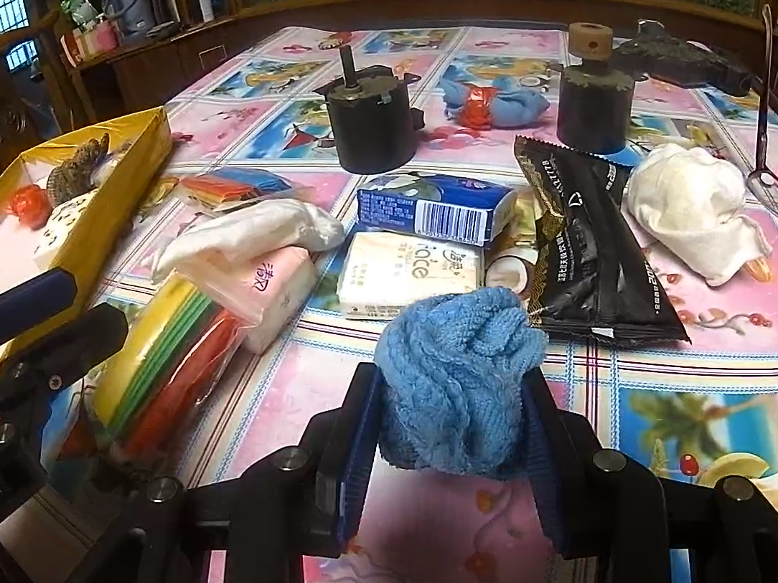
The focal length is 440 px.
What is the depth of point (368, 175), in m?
0.308
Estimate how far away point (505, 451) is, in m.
0.094
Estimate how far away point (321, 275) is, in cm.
23.4
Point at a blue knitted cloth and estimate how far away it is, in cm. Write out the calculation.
Position in the image: (459, 375)
Endpoints: (377, 369), (522, 386)
Apparent size = sqrt((522 - 377)^2 + (386 - 369)^2) = 146 px
Actual size: about 3.6 cm
Distance = focal length * actual size / apparent size = 440 * 3.6 / 146 = 10.8 cm
